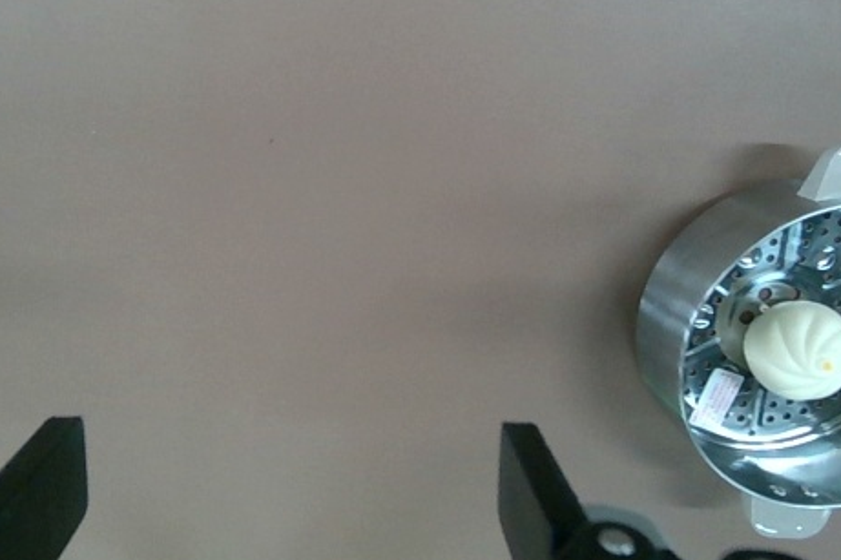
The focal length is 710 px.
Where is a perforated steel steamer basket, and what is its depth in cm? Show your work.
Position in the image: (834, 241)
Endpoints: (780, 183), (780, 535)
Apparent span = 535 - 183 = 352 px
Real span ≈ 27.9 cm
Distance = focal length · real span / apparent span = 710 · 27.9 / 352 = 56.3 cm
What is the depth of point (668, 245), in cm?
56.6
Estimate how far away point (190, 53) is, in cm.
52.4
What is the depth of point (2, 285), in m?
0.562
